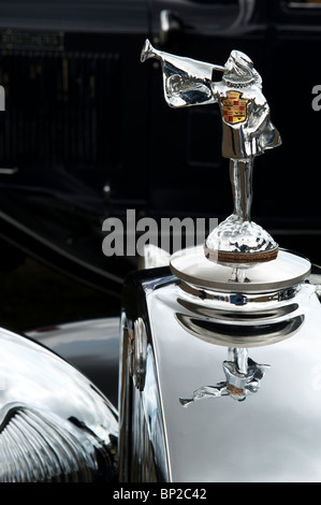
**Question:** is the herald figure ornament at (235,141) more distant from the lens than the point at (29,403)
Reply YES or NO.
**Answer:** NO

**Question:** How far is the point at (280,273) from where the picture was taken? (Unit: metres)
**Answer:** Close to 0.649 m.

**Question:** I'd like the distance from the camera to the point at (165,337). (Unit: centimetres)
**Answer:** Approximately 65.3 cm.

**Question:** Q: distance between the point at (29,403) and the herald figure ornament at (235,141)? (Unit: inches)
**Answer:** About 9.9 in, straight-line.

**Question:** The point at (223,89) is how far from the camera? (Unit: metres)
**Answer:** 0.652 m.

